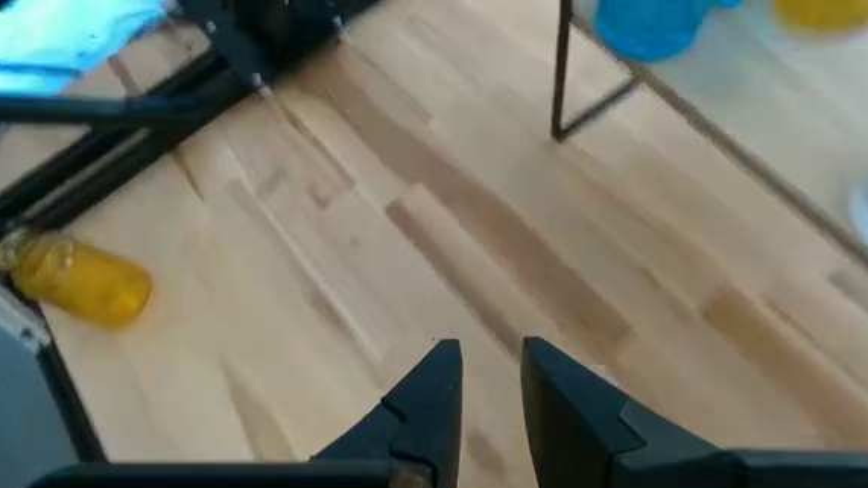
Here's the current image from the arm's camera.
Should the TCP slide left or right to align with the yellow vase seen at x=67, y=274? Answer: Going by the photo, left.
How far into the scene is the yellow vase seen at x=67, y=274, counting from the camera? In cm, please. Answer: 39.6cm from the camera.
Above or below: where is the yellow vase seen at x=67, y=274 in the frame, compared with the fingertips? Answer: In the frame, the yellow vase seen at x=67, y=274 is above the fingertips.
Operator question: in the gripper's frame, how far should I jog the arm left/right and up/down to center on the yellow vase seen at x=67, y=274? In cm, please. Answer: Move the gripper 31.6cm to the left and 8.4cm down.
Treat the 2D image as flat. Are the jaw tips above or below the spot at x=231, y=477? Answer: In the 2D image, the jaw tips are above the spot at x=231, y=477.
